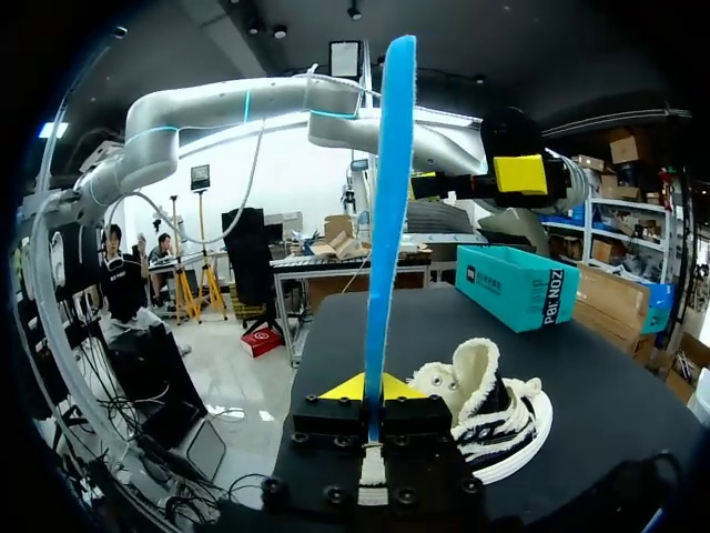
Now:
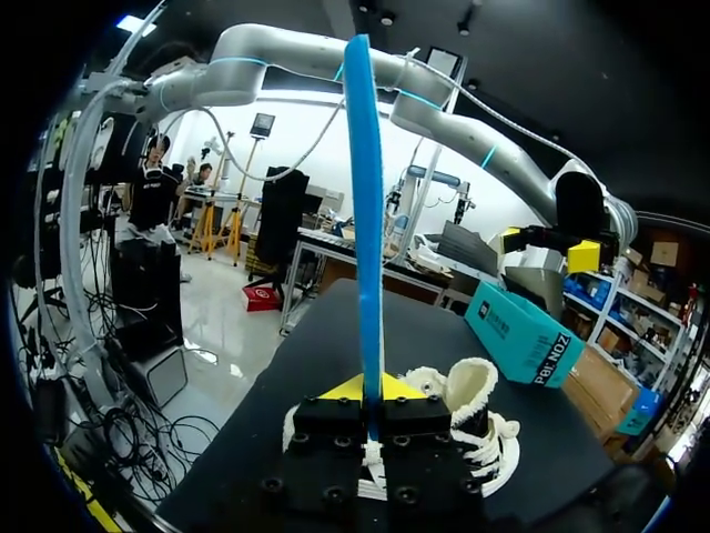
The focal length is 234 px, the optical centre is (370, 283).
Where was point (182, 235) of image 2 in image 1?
[166, 310]
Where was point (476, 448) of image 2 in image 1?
[503, 421]
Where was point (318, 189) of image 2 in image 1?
[275, 216]
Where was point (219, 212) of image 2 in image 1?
[191, 275]
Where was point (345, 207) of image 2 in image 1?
[306, 223]
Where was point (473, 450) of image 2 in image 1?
[501, 424]
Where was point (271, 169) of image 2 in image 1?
[224, 215]
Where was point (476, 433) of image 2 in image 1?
[497, 409]
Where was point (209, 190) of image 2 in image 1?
[174, 258]
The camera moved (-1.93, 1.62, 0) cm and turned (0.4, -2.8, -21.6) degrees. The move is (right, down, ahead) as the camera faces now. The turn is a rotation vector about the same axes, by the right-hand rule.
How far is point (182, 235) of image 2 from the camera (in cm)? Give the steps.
In image 1: (166, 310)
Lens distortion: too large to triangulate
Estimated depth ~ 227.2 cm
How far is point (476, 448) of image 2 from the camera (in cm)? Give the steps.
In image 1: (503, 421)
Lens distortion: too large to triangulate
Estimated depth ~ 14.3 cm
